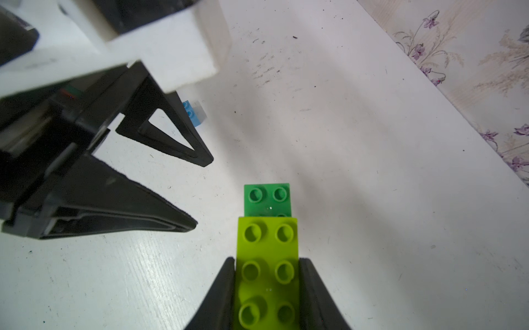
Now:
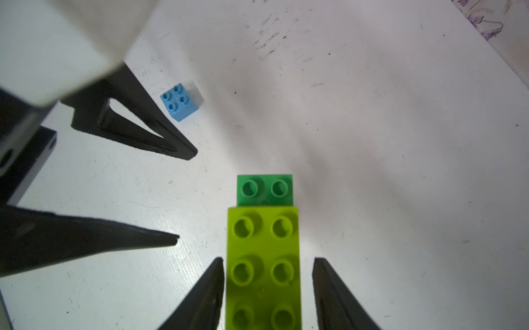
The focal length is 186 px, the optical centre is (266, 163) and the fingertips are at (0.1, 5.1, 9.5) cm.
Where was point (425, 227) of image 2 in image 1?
[397, 234]
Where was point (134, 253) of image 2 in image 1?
[127, 256]
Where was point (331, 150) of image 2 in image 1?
[317, 164]
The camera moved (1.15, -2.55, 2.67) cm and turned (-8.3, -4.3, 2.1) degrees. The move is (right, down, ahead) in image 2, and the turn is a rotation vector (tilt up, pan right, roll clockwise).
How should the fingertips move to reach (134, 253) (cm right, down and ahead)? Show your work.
Same point in image 1: (127, 256)
Lens distortion: small
Corrected for the turn = (127, 256) rotated by (8.3, 4.3, -2.1) degrees = (157, 225)
Parallax in y = 225 - 253 = -28 px
Pixels from centre = 225 - 163 = 62 px
Depth = (focal length * move down - pixels from centre * move ahead) / parallax = (186 * (-2.55) - 62 * 2.67) / (-28) = (-474.3 - 165.54) / (-28) = -639.84 / (-28) = 22.9 cm
Right of the camera: about -16.4 cm
Down from the camera: about 10.4 cm
From the fingertips = (right, down, depth) - fingertips = (-16.4, 10.4, 22.9) - (0.1, 5.1, 9.5) = (-16.5, 5.3, 13.4) cm
Would the fingertips close on that exact spot? no
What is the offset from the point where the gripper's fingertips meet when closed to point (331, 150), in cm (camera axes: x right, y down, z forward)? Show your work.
Same point in image 1: (317, 164)
Lens distortion: small
Corrected for the turn = (317, 164) rotated by (8.3, 4.3, -2.1) degrees = (333, 134)
Parallax in y = 134 - 150 = -16 px
Pixels from centre = 134 - 163 = -29 px
Depth = (focal length * move down - pixels from centre * move ahead) / parallax = (186 * (-2.55) - (-29) * 2.67) / (-16) = (-474.3 - (-77.43)) / (-16) = -396.87 / (-16) = 24.8 cm
Right of the camera = (x - centre x) * depth / focal length = (331 - 266) * 24.8 / 186 = 8.7 cm
Down from the camera = (y - centre y) * depth / focal length = (150 - 163) * 24.8 / 186 = -1.7 cm
From the fingertips = (right, down, depth) - fingertips = (8.7, -1.7, 24.8) - (0.1, 5.1, 9.5) = (8.6, -6.8, 15.3) cm
Would the fingertips close on that exact spot? no
